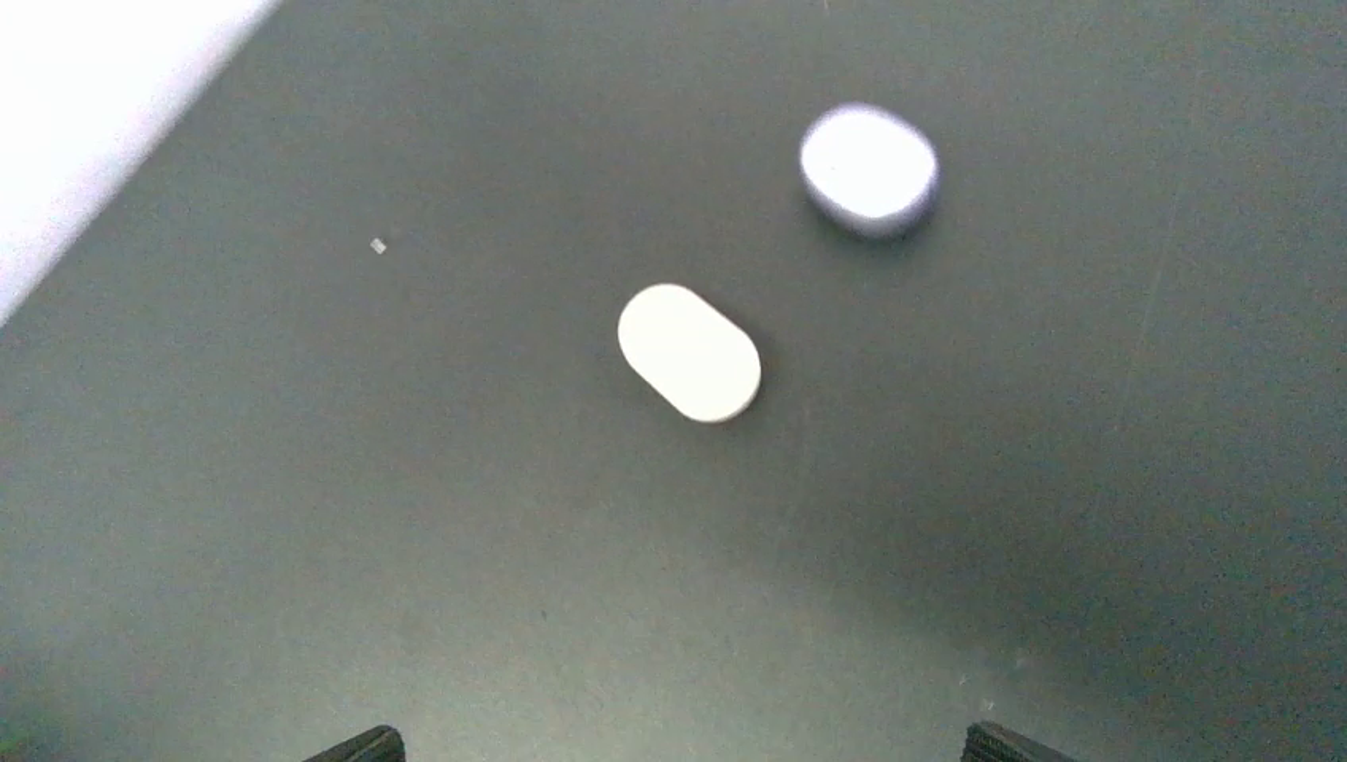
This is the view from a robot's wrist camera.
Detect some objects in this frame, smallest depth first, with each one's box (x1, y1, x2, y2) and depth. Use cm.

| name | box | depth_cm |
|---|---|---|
| white oval object | [618, 284, 761, 424] | 28.3 |
| white round object | [801, 103, 939, 237] | 28.7 |

